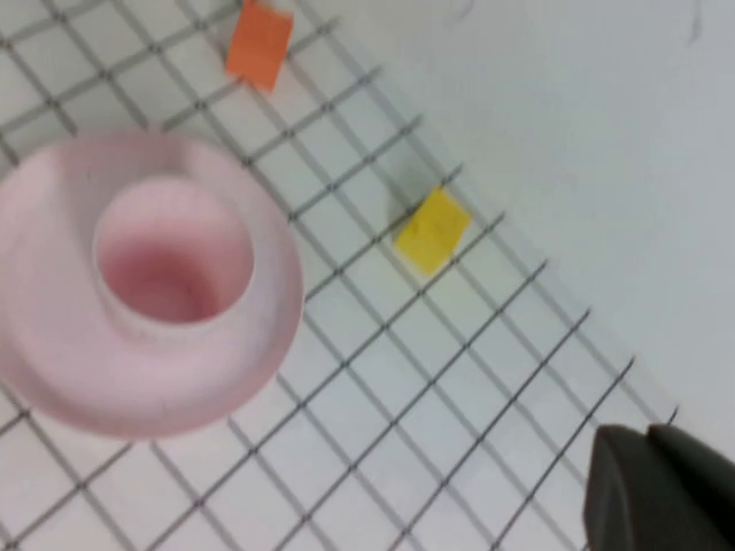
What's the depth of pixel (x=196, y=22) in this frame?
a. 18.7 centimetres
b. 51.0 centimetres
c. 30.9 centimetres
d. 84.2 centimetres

b.

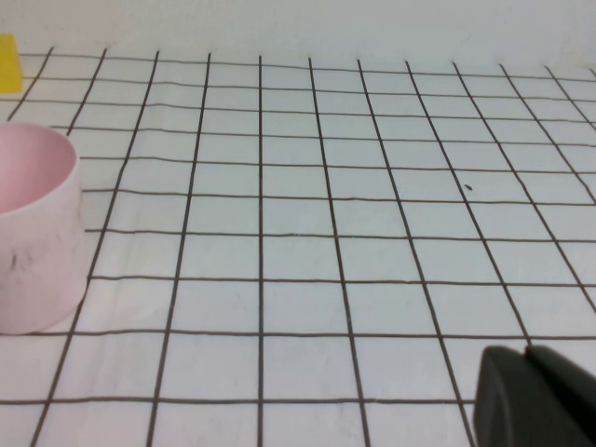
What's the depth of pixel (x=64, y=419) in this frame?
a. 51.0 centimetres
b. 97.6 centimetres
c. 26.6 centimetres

c.

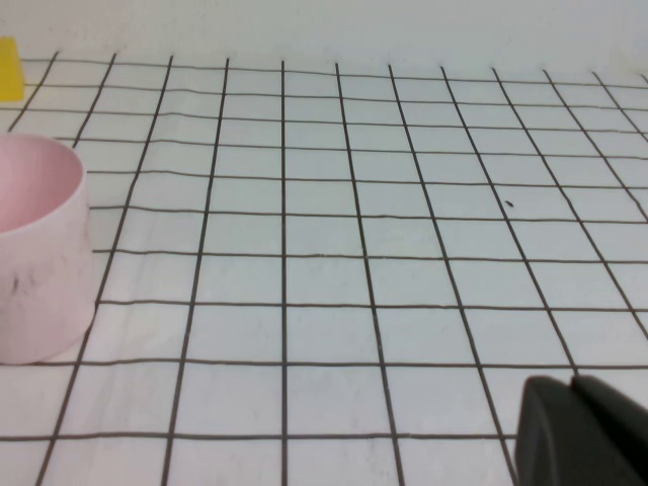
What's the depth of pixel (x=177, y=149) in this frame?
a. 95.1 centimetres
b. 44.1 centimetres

b.

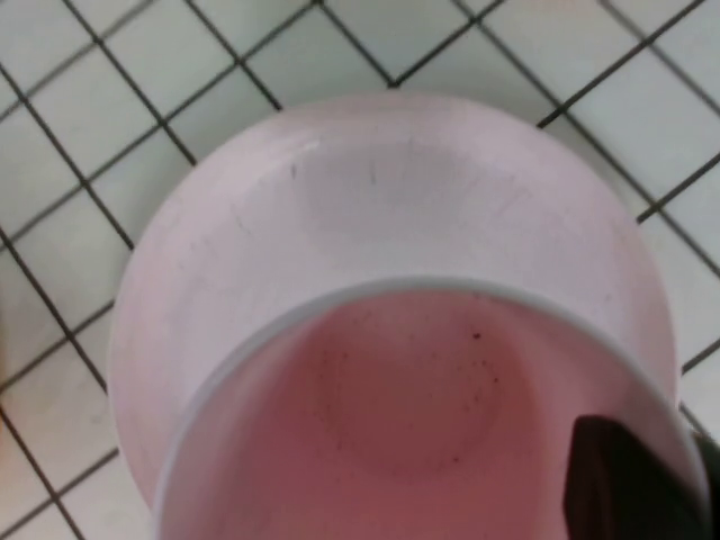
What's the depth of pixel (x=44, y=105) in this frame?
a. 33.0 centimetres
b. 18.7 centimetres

a.

